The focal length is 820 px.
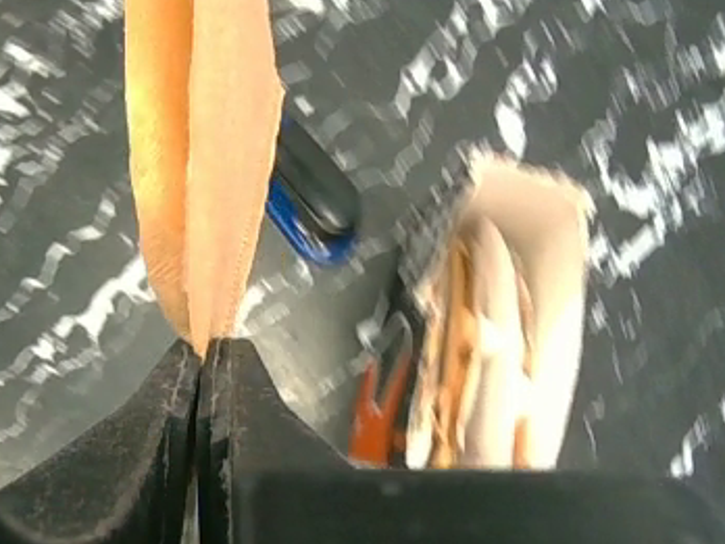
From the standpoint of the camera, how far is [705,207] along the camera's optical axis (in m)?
0.511

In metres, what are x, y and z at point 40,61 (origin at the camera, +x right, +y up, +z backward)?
(-0.184, 0.121, -0.446)

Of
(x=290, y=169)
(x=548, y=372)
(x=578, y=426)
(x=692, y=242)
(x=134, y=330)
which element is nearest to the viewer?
(x=548, y=372)

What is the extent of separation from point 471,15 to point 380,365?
0.732 ft

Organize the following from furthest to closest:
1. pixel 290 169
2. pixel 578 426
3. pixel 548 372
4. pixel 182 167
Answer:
pixel 578 426 > pixel 290 169 > pixel 548 372 > pixel 182 167

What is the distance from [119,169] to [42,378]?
12.2 cm

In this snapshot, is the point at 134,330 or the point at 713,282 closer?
the point at 134,330

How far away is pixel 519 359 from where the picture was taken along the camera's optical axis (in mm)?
349

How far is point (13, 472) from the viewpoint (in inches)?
16.19

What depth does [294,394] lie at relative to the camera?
44.7cm

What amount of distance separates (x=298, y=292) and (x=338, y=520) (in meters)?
0.422

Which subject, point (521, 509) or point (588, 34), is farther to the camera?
point (588, 34)

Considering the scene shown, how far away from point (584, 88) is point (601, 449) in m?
0.210

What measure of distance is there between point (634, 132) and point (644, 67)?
42 mm

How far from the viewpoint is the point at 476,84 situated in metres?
0.495

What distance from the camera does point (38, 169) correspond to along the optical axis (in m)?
0.437

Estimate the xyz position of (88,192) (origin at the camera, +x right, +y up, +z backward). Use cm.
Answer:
(-15.3, 4.4, -44.1)

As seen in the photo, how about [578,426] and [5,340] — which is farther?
[578,426]

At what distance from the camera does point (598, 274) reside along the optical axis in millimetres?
491

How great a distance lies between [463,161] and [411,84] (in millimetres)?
55

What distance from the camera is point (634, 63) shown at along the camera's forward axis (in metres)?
0.517

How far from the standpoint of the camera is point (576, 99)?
1.659 feet

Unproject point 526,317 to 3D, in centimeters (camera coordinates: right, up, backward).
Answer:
(6.7, -1.9, -35.5)
